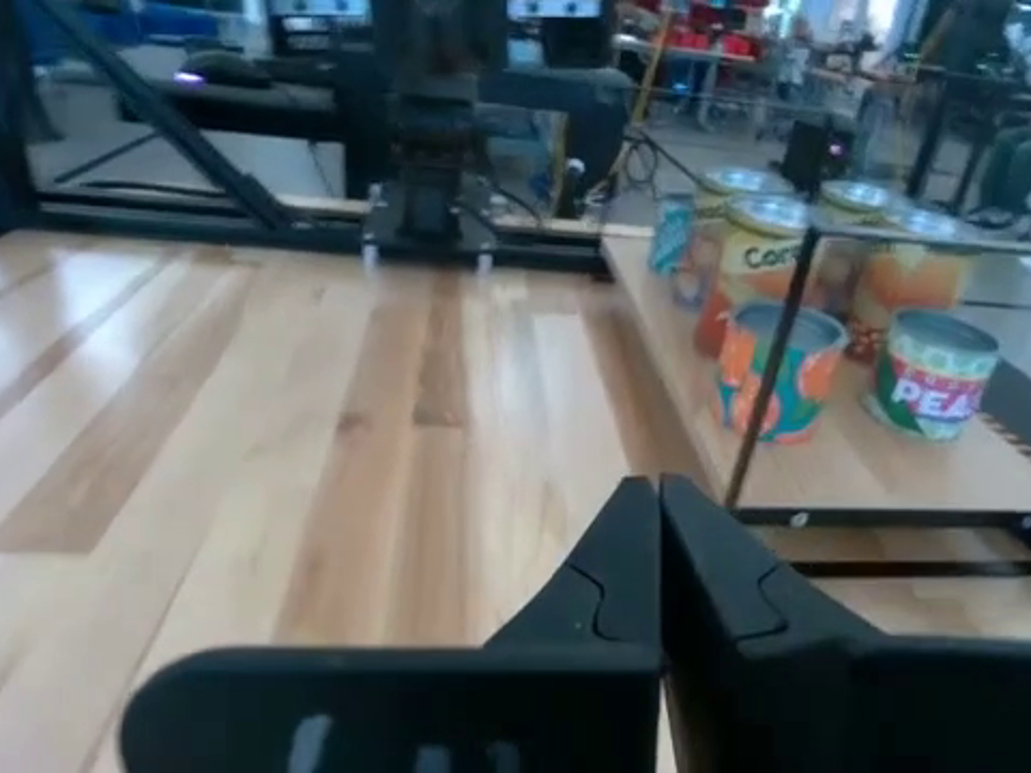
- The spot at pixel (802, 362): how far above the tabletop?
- 0.096 meters.
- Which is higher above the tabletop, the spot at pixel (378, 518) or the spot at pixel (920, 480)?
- The spot at pixel (920, 480).
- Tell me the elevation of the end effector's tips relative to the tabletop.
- 0.183 meters.
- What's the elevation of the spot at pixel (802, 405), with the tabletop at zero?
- 0.069 meters.
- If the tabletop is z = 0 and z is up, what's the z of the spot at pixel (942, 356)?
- 0.096 meters.
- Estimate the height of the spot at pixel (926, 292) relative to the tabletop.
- 0.108 meters.
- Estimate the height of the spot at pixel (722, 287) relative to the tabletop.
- 0.098 meters.
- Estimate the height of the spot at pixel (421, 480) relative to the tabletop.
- 0.000 meters.
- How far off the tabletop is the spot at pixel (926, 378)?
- 0.081 meters.
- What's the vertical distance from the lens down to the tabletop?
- 0.251 meters.
